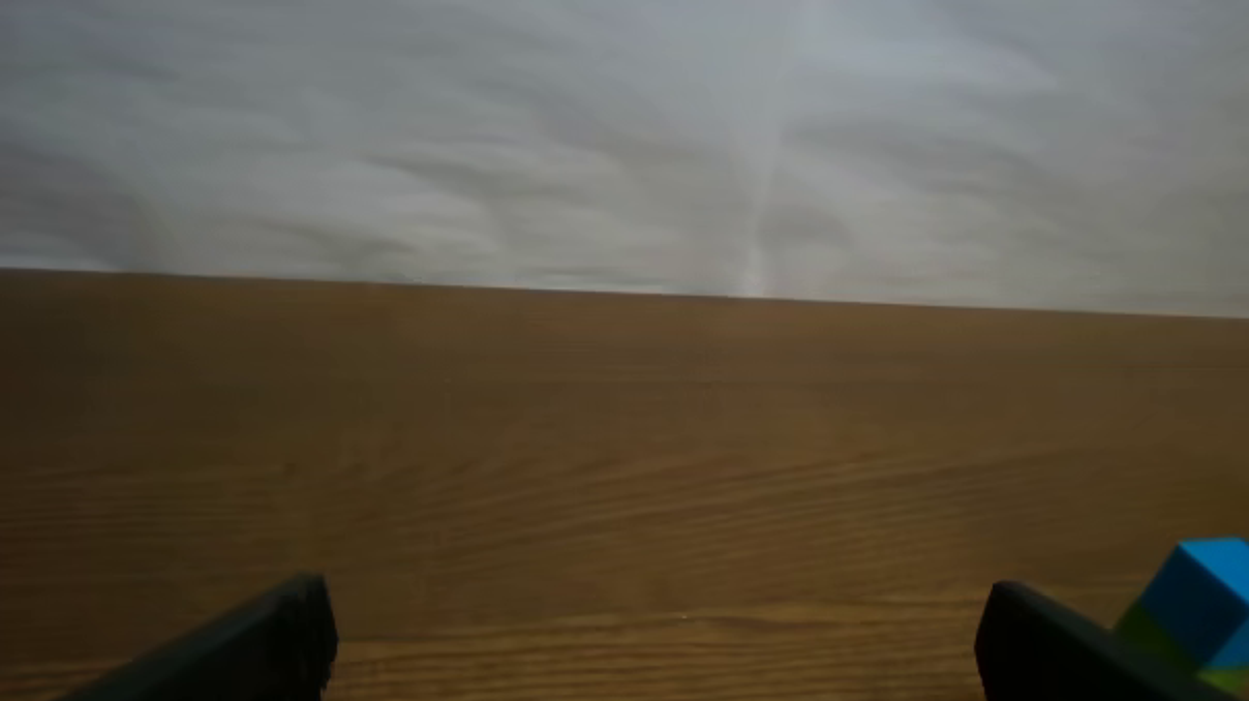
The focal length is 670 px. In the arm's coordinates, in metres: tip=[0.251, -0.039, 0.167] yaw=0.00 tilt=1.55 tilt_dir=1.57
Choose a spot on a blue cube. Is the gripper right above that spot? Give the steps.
Blue cube: pixel (1225, 600)
Where the gripper would land: below the image
Gap right in the image ~ 0.177 m
Gap up in the image ~ 0.086 m
Image right, in the arm's axes = (cos(yaw), sin(yaw)) = (cos(0.00), sin(0.00)) = (1.000, 0.000)
Image up, in the arm's axes = (-sin(yaw), cos(yaw)) = (0.000, 1.000)
Move = gap right * image right + gap up * image up = 0.177 * (1.000, 0.000) + 0.086 * (0.000, 1.000) = (0.177, 0.086) m
New position = tip + move = (0.251, -0.039) + (0.177, 0.086) = (0.428, 0.047) m
Length of the move = sqrt(0.177**2 + 0.086**2) = 0.197 m
Lined up (within 0.02 m)? 0.197 >= 0.02, so no
